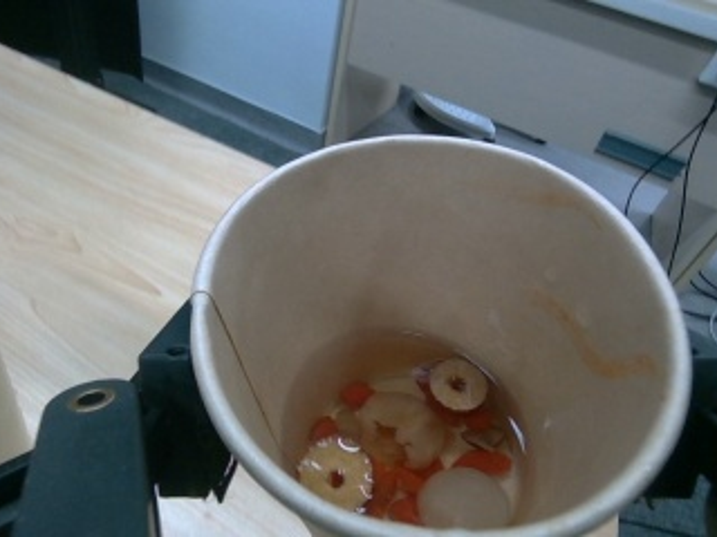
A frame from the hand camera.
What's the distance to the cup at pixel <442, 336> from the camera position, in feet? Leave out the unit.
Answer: 0.5
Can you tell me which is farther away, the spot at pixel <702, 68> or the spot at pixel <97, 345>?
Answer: spot at pixel <702, 68>
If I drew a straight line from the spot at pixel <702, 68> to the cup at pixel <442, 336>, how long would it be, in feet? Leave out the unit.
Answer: 4.3
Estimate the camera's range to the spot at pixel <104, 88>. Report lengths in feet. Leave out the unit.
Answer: 5.2
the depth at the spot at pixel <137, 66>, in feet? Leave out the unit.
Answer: 5.0
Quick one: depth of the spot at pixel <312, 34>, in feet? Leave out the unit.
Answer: 4.8
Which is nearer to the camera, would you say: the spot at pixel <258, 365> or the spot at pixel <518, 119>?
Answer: spot at pixel <258, 365>
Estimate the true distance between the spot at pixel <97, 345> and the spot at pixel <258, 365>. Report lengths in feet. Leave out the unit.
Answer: 0.8
